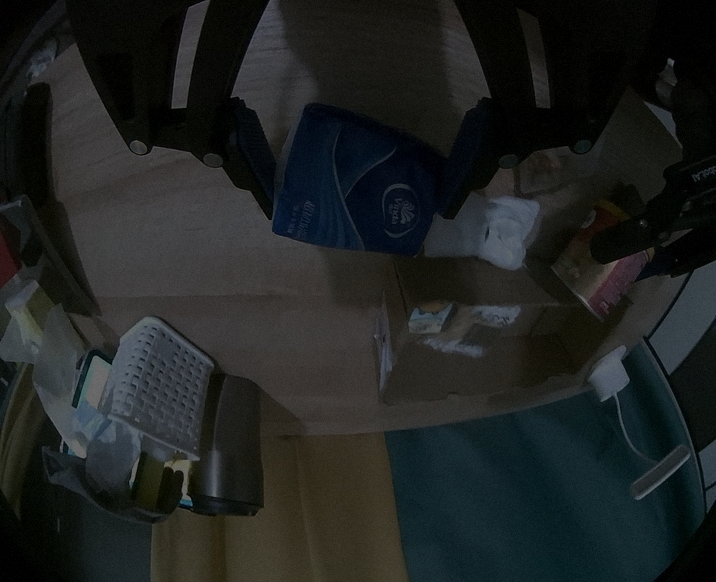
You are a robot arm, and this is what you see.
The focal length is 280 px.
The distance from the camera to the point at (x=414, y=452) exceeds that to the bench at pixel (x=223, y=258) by 24.5 cm.
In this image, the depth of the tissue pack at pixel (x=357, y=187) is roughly 10.3 cm.
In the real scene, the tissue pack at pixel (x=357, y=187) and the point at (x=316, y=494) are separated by 45.3 cm, point to point.
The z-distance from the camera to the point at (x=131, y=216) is 15.2 cm.
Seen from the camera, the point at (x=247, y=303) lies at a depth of 22.4 cm.
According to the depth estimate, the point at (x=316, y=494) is 35.1 cm from the camera.
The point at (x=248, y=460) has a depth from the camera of 23.4 cm.
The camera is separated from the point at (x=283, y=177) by 9.4 cm.
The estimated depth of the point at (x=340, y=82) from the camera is 12.3 cm.
